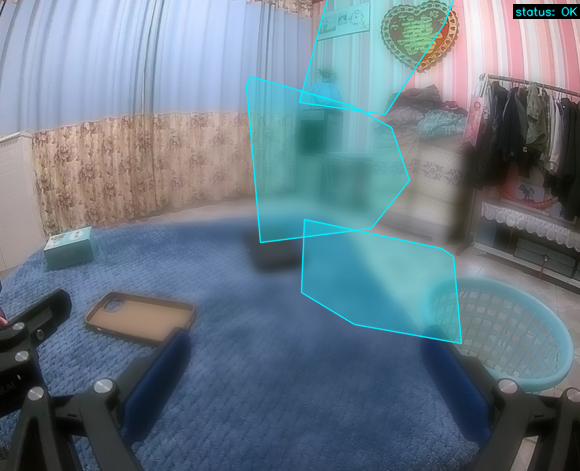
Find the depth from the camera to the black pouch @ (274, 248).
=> About 0.49 metres.
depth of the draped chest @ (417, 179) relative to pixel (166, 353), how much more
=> About 1.89 metres.
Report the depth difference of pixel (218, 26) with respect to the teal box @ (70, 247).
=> About 1.79 metres.
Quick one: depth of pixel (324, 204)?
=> About 2.92 metres.
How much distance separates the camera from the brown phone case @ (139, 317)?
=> About 0.31 metres.
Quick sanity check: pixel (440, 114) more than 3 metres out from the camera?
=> No.
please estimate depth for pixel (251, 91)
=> About 2.71 metres.
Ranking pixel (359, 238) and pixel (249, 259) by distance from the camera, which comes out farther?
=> Pixel (359, 238).
